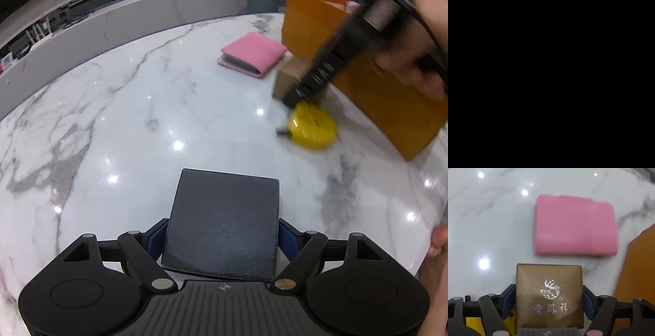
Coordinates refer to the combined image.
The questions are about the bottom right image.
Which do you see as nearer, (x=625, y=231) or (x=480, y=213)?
(x=480, y=213)

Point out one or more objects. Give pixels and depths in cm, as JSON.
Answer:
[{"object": "brass-coloured jewellery box", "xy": [549, 295], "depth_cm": 11.0}, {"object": "pink wallet", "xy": [574, 227], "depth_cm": 17.8}]

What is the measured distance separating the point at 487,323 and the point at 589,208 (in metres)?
0.171

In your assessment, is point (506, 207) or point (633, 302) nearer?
point (633, 302)

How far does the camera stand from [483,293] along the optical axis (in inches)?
6.28

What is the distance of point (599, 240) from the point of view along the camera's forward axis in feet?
0.590

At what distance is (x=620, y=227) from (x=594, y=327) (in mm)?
192

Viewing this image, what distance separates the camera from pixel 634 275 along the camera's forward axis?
0.522ft

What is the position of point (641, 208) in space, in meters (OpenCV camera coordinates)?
(0.163, -0.077, 0.246)

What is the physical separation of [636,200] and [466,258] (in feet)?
0.935

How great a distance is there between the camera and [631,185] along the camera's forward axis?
0.856 feet

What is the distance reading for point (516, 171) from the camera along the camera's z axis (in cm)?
22.0

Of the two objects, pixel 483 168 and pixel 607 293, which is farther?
pixel 483 168

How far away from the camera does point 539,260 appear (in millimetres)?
183

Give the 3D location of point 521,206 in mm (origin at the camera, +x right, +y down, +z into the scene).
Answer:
(-39, -59, 201)

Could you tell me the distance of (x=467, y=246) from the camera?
172 millimetres

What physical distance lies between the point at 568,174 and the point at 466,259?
19.8 centimetres

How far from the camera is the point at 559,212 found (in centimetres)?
18.0
